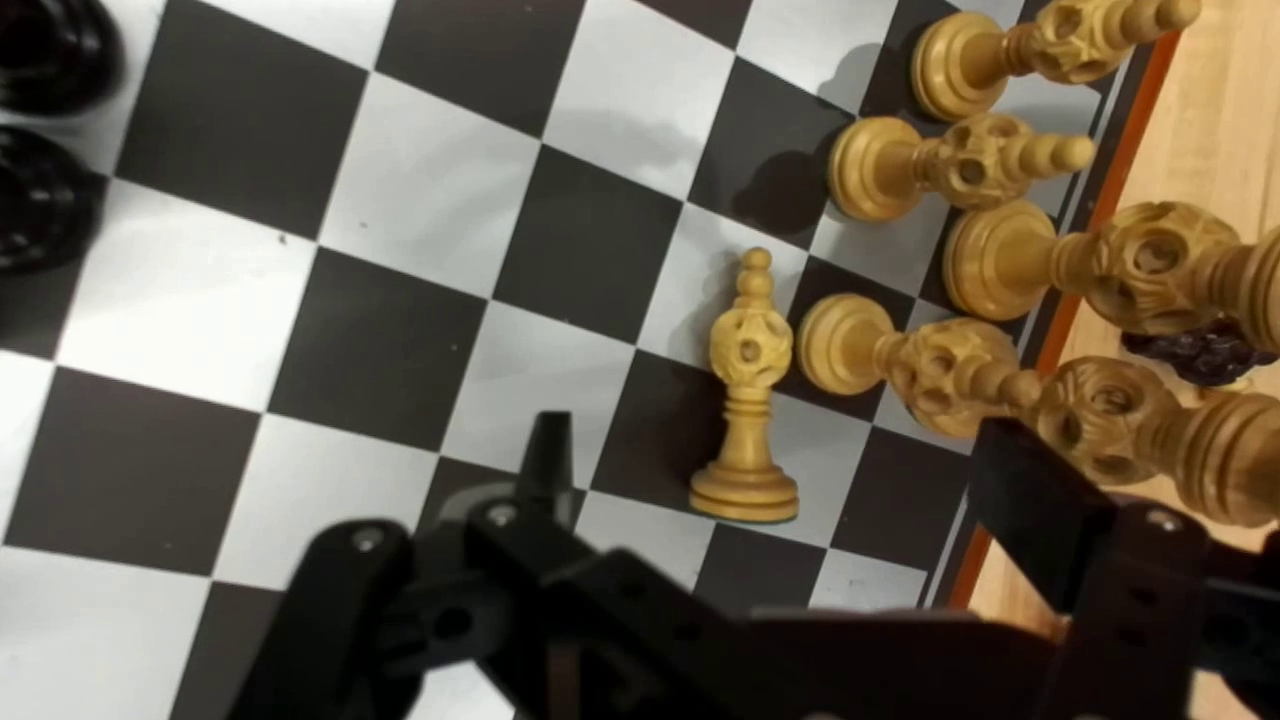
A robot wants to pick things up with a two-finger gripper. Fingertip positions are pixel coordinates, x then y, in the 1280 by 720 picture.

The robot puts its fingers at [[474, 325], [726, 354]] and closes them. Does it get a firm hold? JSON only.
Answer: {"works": false, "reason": "finger_hits_object"}

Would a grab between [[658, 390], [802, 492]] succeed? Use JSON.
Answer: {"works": true}

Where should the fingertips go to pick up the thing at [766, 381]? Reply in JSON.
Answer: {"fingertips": [[743, 208], [760, 530]]}

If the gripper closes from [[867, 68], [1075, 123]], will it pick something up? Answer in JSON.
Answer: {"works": false, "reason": "slips"}

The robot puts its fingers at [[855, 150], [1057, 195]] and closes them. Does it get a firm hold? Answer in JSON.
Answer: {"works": true}

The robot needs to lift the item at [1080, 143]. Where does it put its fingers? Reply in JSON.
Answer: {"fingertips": [[959, 293], [976, 29]]}

